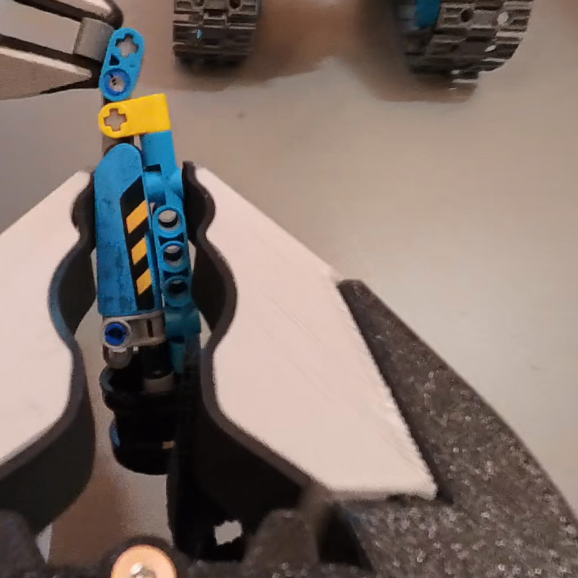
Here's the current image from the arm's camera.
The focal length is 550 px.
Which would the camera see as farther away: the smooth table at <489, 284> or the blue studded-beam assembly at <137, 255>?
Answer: The smooth table
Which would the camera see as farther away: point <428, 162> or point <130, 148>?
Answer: Point <428, 162>
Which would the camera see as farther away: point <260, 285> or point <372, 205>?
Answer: Point <372, 205>
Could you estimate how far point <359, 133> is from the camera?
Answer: 0.27 metres
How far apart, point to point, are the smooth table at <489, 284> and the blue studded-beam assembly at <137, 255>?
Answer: 0.17 metres
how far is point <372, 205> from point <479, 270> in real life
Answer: 0.05 metres
